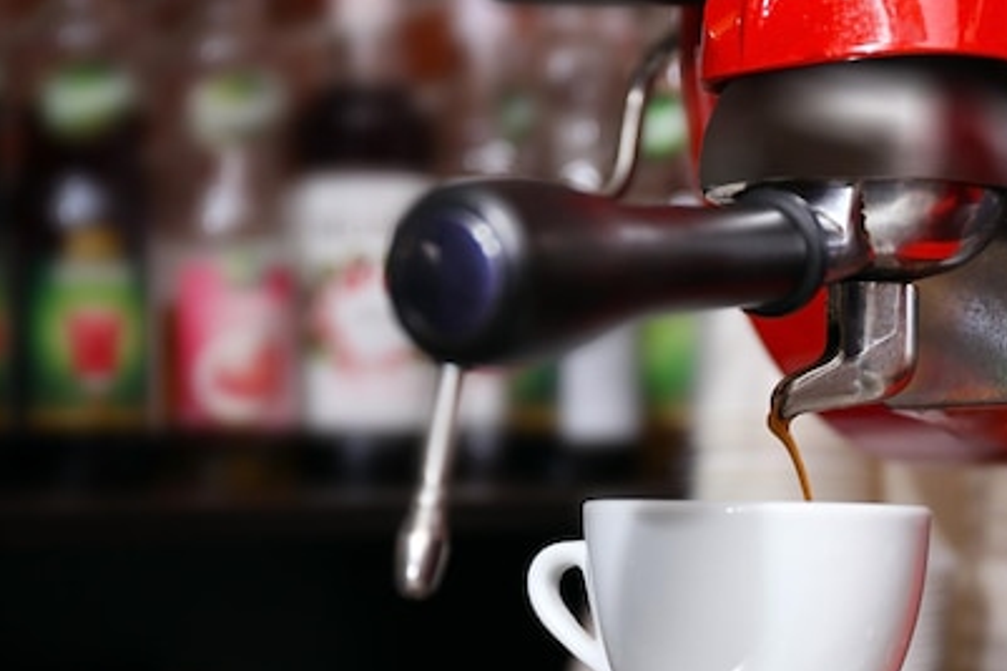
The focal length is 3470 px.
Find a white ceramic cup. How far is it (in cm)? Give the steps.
Pixel: (742, 614)
Edges: (531, 604), (912, 624)
Apparent size = sqrt((912 - 531)^2 + (624 - 604)^2) = 382 px
Actual size ≈ 10.2 cm
Depth = focal length * actual size / apparent size = 3470 * 10.2 / 382 = 92.7 cm
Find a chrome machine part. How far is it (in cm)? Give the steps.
Pixel: (445, 405)
Edges: (395, 586), (666, 33)
Apparent size = sqrt((666 - 395)^2 + (586 - 33)^2) = 616 px
Actual size ≈ 18.2 cm
Depth = focal length * actual size / apparent size = 3470 * 18.2 / 616 = 102.5 cm
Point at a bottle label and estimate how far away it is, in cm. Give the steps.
Pixel: (357, 307)
Edges: (342, 174), (367, 430)
Apparent size = sqrt((367 - 342)^2 + (430 - 174)^2) = 257 px
Actual size ≈ 13.1 cm
Depth = focal length * actual size / apparent size = 3470 * 13.1 / 257 = 176.9 cm
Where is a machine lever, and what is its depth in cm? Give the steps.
Pixel: (588, 265)
Edges: (387, 280), (824, 245)
Apparent size = sqrt((824 - 387)^2 + (280 - 245)^2) = 438 px
Actual size ≈ 10.1 cm
Depth = focal length * actual size / apparent size = 3470 * 10.1 / 438 = 80.0 cm
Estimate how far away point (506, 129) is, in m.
2.00
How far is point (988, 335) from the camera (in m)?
0.92
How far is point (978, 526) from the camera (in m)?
1.32
